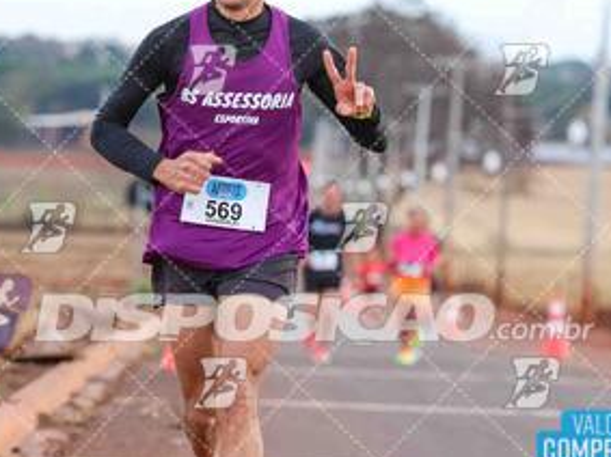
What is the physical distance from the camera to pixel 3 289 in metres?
25.8

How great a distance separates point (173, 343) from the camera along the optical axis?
7.21 metres

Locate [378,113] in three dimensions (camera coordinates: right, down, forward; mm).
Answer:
(256, -403, 7129)

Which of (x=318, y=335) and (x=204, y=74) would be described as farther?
(x=318, y=335)

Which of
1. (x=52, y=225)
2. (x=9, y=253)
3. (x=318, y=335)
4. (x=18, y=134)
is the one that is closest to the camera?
(x=52, y=225)

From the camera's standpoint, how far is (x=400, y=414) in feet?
51.3

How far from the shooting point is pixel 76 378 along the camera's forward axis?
16.4m

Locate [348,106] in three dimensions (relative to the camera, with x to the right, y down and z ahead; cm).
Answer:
(15, -41, 694)

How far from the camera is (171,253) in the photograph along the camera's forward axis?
23.4 ft

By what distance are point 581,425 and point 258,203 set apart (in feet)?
23.0

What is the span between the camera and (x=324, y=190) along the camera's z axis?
68.4ft

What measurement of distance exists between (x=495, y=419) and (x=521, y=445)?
1.92m

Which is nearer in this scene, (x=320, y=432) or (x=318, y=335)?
(x=320, y=432)

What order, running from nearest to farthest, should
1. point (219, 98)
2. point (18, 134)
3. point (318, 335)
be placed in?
point (219, 98) → point (318, 335) → point (18, 134)

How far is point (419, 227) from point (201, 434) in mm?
15379

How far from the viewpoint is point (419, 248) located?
22335 millimetres

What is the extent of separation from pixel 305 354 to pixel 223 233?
53.2ft

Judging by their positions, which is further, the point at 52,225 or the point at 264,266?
the point at 52,225

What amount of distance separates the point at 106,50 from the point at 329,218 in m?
8.29

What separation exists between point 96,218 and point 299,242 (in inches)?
2163

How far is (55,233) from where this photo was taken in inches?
467

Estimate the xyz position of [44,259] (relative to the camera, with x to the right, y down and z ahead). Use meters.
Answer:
(-5.67, 0.68, 44.11)

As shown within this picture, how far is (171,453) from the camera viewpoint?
1221cm
